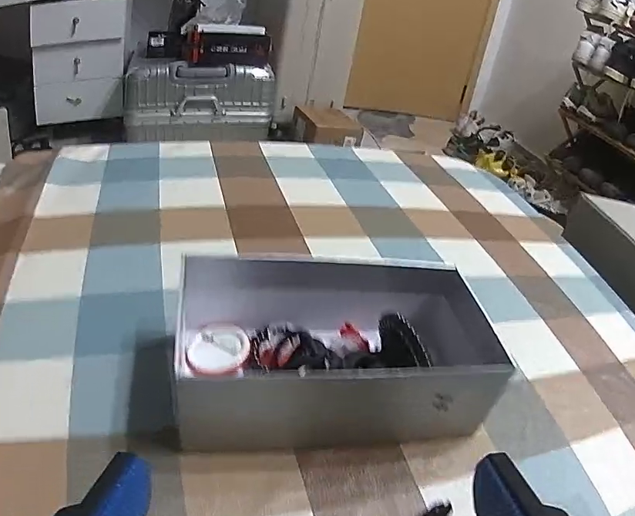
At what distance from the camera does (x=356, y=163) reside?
23.35 inches

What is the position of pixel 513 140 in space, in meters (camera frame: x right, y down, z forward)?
(0.946, -0.599, 2.139)

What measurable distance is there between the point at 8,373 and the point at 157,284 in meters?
0.13

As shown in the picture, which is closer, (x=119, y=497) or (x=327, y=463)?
(x=119, y=497)

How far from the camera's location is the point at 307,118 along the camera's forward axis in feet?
5.14

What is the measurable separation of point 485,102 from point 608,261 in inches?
84.36

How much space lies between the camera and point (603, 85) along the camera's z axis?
1.52m

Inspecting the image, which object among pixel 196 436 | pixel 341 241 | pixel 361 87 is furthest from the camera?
pixel 361 87

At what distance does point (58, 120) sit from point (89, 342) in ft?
5.08

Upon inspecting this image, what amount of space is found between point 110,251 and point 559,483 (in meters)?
0.38

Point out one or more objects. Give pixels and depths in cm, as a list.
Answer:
- grey open box [334, 412]: 22.6 cm

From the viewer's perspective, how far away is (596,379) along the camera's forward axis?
1.104ft

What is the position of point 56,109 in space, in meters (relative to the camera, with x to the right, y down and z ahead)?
(-0.917, -0.566, 1.464)

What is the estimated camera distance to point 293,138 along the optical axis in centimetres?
166.2

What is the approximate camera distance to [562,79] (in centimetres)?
186.5

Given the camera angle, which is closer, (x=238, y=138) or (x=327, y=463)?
(x=327, y=463)

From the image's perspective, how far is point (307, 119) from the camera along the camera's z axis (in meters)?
1.57

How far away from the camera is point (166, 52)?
138.2cm
